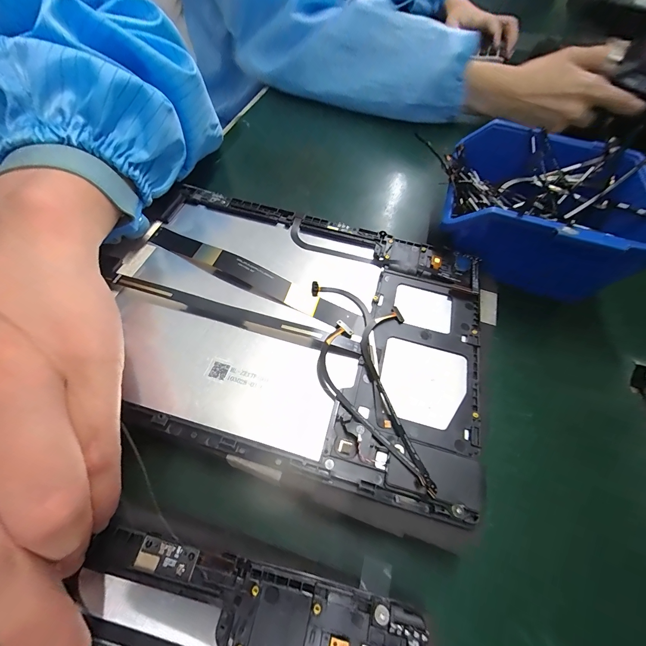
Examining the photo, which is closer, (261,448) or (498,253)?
(261,448)

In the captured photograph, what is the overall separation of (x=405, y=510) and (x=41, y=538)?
115mm

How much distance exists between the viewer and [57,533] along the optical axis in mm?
77

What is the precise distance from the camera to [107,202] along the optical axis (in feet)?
0.497

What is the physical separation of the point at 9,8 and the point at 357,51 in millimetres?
273

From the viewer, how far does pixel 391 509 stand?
12.3 centimetres

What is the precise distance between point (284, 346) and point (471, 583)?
135 mm

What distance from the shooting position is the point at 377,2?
0.316 m

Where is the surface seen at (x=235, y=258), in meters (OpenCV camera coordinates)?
(-0.051, -0.037, 0.179)

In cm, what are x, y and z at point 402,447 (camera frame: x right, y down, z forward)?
(3.3, 5.3, 13.0)

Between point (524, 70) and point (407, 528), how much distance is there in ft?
1.348

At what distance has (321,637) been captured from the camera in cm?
10.0

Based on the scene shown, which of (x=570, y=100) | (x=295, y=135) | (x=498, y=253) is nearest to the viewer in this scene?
(x=498, y=253)

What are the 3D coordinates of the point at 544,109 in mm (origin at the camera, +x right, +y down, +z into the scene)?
(220, -212, 306)

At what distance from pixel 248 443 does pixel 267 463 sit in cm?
1.2

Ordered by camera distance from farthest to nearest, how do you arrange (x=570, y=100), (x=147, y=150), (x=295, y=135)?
(x=295, y=135), (x=570, y=100), (x=147, y=150)

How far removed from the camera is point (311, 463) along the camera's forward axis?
126 mm

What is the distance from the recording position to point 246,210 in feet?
0.679

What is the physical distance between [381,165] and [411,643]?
1.240 ft

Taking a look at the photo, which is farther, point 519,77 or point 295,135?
point 295,135

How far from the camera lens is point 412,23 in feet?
0.972

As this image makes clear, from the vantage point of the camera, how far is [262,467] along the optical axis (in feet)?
0.423

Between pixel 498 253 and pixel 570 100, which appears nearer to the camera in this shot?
pixel 498 253
